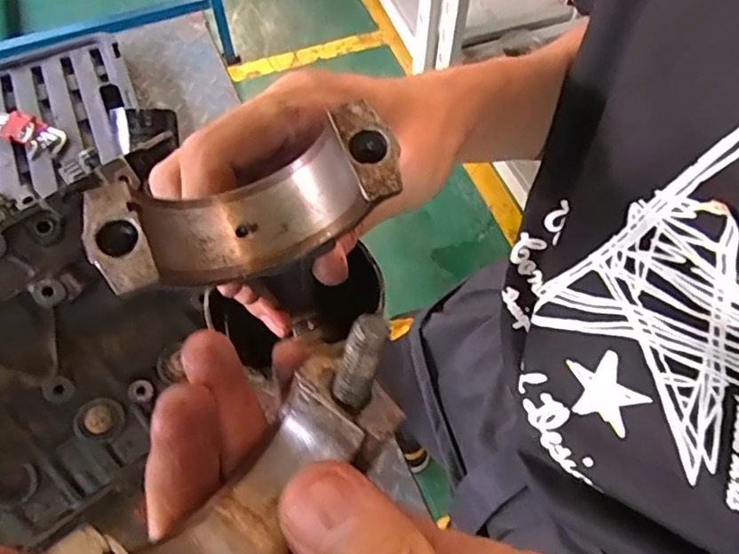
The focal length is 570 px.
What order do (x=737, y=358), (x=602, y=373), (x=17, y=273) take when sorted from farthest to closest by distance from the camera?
1. (x=17, y=273)
2. (x=602, y=373)
3. (x=737, y=358)

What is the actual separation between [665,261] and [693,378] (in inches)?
2.16

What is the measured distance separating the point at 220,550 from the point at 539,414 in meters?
0.229

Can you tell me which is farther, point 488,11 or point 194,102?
point 488,11

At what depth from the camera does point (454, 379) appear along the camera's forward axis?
18.94 inches

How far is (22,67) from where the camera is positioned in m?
0.984

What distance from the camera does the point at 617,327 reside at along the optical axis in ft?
0.907

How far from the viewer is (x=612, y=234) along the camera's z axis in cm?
26.2

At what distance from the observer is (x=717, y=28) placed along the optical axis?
21.7 cm

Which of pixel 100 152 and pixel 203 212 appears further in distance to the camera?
pixel 100 152

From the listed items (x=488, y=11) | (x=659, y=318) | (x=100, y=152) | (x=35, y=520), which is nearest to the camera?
(x=659, y=318)

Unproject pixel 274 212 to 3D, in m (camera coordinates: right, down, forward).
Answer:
(-0.027, -0.018, 0.163)

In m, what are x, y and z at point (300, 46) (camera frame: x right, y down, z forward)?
(-0.257, -0.862, 2.138)

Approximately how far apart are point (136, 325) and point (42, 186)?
1.388 feet

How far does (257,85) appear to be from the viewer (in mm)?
2063

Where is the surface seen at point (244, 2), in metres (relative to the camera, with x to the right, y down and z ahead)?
(-0.487, -1.072, 2.231)

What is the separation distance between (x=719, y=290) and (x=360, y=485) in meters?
0.173

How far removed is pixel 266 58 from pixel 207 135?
2.010m

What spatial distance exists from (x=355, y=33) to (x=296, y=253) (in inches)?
86.23

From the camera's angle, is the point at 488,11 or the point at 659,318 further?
the point at 488,11

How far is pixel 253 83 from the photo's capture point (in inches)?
80.78

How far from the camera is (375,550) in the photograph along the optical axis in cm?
12.0

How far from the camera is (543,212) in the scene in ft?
1.139
